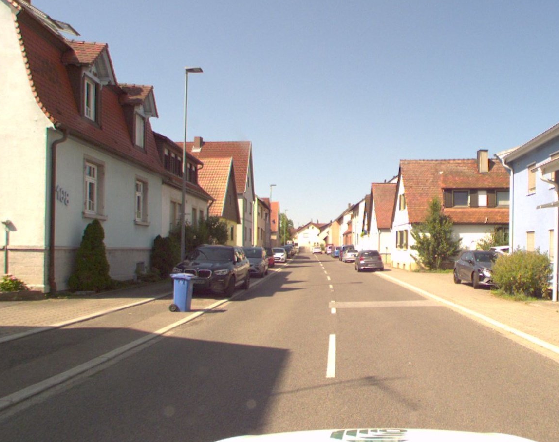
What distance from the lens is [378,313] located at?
11216 millimetres

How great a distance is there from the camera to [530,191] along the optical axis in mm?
18361

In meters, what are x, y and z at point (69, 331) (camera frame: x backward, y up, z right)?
(-9.41, -2.02, -3.73)

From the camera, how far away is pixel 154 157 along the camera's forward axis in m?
22.8

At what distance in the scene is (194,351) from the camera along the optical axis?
7711 millimetres

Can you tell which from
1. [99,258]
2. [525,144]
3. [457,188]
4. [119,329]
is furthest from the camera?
[457,188]

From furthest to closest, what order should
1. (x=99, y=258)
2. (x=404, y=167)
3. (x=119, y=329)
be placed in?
(x=404, y=167), (x=99, y=258), (x=119, y=329)

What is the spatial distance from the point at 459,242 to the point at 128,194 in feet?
64.8

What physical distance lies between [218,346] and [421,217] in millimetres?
24136

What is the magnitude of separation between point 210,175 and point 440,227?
1850 cm

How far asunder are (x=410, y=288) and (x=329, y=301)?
490 cm

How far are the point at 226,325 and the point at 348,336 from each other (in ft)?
9.90

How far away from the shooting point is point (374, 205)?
148ft

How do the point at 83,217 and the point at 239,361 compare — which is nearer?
the point at 239,361

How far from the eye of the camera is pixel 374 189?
1838 inches

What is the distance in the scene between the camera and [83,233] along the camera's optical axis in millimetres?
15403

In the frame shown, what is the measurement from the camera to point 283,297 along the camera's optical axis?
622 inches

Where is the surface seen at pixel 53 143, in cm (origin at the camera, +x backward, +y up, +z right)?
(-1413, 201, -585)

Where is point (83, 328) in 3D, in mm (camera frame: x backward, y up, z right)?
(-9780, -2061, -3615)

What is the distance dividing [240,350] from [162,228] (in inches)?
644

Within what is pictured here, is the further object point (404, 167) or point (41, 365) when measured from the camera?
point (404, 167)

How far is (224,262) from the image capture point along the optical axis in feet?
52.9

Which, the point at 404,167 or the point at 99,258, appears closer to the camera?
the point at 99,258
